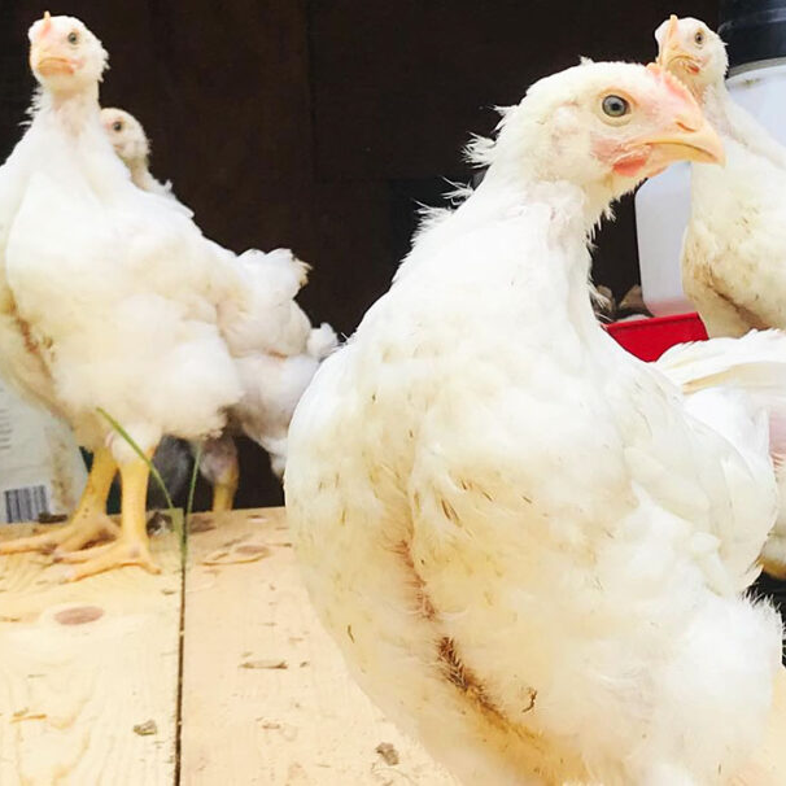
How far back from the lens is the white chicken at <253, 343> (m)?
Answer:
1.57
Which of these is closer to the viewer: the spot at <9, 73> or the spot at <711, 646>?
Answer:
spot at <711, 646>
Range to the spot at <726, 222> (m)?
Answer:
1.37
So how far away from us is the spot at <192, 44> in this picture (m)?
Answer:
1.84
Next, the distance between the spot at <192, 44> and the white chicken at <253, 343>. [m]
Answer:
0.40
